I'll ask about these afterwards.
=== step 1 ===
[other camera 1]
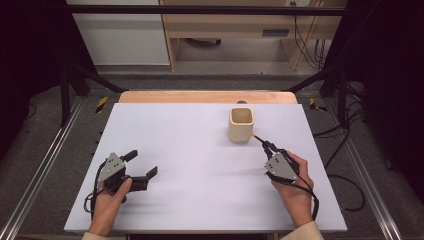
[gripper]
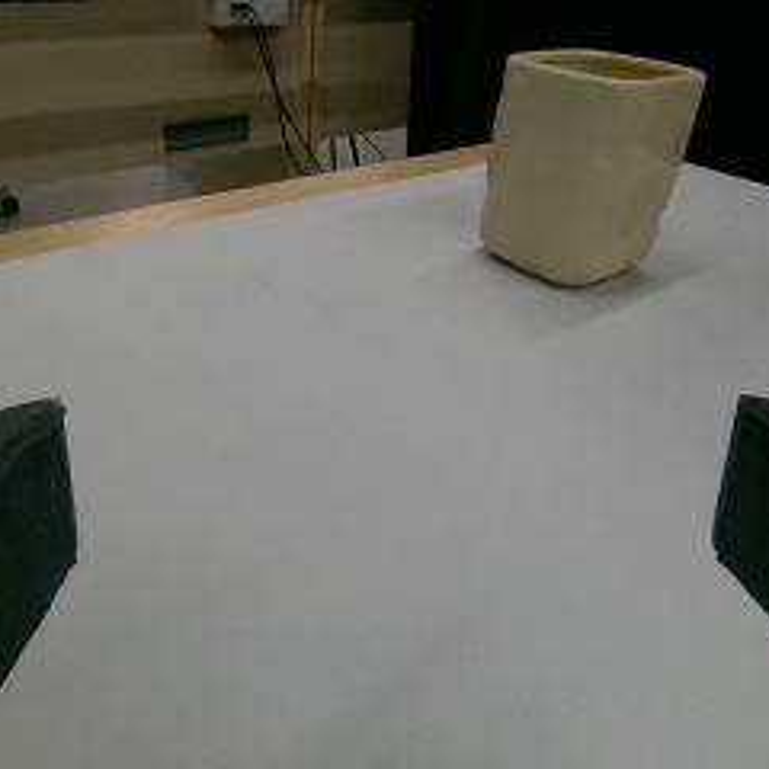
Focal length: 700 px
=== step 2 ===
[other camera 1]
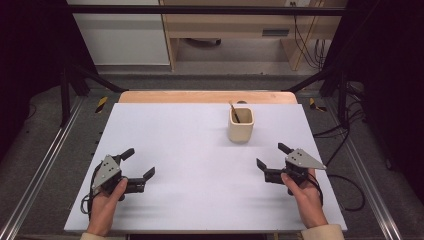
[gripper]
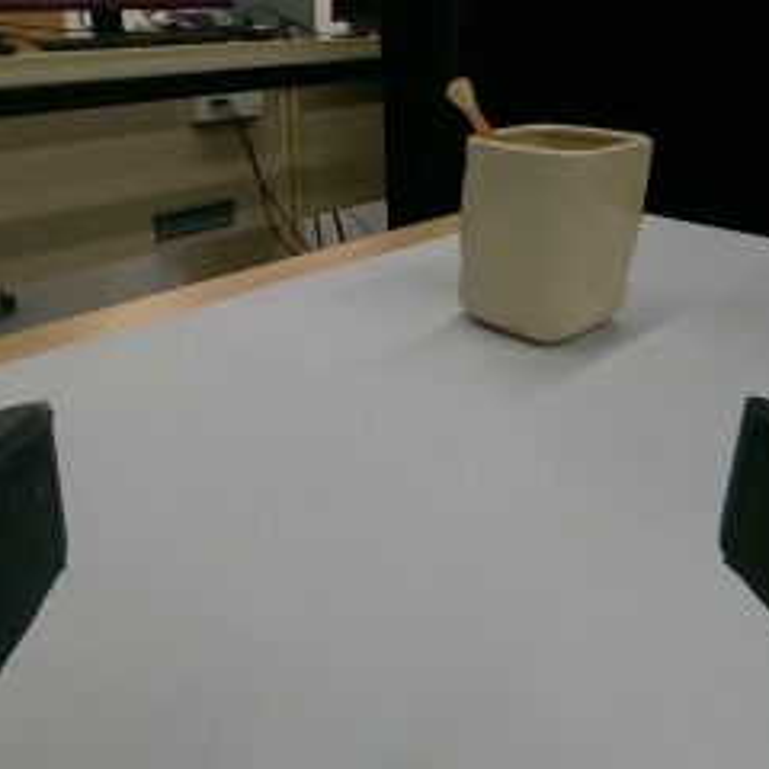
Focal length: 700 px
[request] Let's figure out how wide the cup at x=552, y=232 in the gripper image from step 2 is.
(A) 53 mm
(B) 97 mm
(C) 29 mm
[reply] B
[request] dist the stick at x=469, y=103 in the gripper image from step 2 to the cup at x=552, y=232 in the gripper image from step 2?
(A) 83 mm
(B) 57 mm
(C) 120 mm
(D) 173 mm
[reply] A
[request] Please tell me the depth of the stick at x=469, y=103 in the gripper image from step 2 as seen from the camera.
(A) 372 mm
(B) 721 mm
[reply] A
